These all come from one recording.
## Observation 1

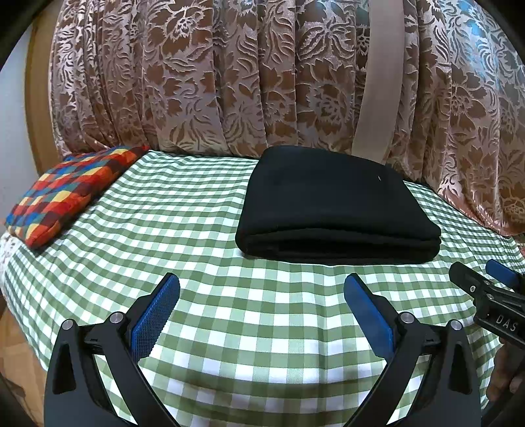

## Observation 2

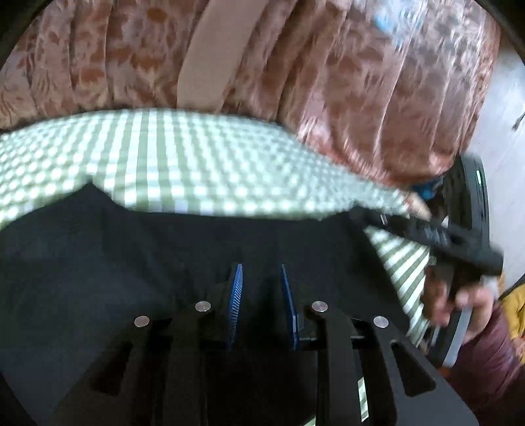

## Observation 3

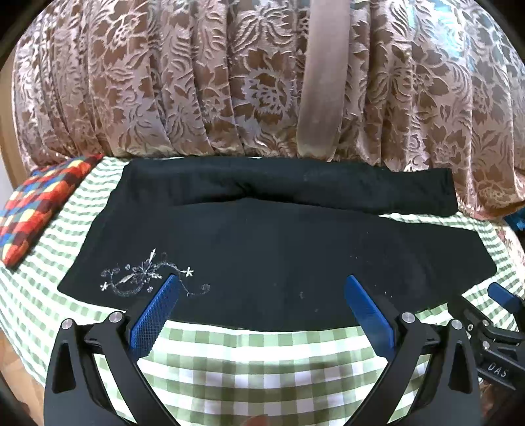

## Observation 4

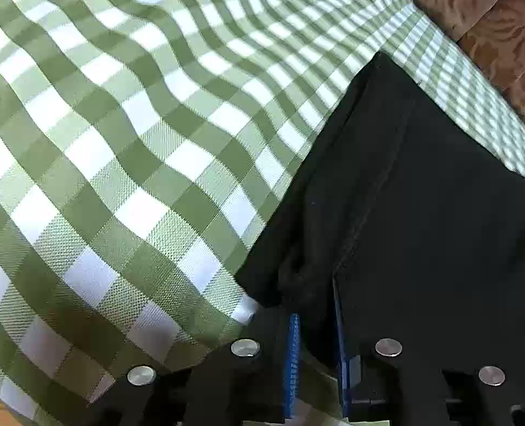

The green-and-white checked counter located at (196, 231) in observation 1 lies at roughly 291 mm from the camera.
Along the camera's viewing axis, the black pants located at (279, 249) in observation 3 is 256 mm out.
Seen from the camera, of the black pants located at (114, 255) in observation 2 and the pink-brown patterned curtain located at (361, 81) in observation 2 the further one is the pink-brown patterned curtain.
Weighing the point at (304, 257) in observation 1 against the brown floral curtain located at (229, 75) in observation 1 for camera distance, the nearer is the point at (304, 257) in observation 1.
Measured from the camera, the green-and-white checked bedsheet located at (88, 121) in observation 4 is 111 mm away.
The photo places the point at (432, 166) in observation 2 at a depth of 471 mm.
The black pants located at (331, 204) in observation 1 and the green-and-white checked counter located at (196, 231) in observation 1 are 193 mm apart.
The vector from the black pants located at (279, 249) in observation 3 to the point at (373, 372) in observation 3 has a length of 190 mm.
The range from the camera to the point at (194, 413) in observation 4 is 58 mm.
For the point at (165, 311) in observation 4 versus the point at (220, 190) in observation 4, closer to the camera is the point at (165, 311) in observation 4.
